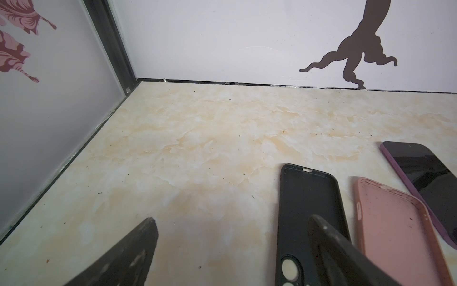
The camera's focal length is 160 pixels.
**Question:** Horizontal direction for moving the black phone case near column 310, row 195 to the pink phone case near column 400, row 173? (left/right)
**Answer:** right

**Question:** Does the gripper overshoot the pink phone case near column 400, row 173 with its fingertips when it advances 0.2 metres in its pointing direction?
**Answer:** yes

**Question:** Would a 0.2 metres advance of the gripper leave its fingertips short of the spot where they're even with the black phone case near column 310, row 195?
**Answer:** no

